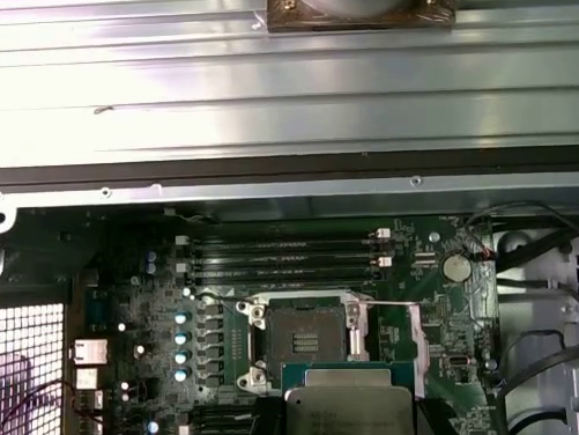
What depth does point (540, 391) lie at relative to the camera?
0.329 m

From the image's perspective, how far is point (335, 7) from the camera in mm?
377

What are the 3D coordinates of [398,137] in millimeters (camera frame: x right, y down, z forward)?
(90, -67, 375)

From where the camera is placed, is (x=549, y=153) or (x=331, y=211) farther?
(x=331, y=211)

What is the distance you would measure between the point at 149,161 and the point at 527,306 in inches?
11.54

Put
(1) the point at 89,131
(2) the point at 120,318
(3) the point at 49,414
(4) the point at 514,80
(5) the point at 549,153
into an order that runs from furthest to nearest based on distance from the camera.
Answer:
(1) the point at 89,131
(4) the point at 514,80
(2) the point at 120,318
(3) the point at 49,414
(5) the point at 549,153

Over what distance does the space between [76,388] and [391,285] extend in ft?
0.764

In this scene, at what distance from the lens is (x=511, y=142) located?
1.192 feet

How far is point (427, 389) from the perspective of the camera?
1.067 ft

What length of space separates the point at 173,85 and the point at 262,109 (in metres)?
0.082

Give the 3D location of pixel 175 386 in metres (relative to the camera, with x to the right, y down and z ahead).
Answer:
(-0.084, 0.126, 0.342)

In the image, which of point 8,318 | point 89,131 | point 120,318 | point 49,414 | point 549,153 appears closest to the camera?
point 549,153

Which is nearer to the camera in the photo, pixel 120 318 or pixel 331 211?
pixel 331 211

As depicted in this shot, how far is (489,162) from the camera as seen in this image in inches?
7.66

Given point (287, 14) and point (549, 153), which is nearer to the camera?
point (549, 153)

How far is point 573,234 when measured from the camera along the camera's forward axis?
0.328 m

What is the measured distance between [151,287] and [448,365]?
0.751 feet

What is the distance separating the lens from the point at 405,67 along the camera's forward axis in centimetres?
38.5

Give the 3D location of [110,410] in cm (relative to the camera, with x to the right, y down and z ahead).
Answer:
(-13.0, 14.0, 33.6)

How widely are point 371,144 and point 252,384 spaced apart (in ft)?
0.688

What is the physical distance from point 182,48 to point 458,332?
329mm

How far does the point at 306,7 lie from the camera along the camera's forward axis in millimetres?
391

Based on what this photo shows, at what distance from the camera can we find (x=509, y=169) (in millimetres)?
194
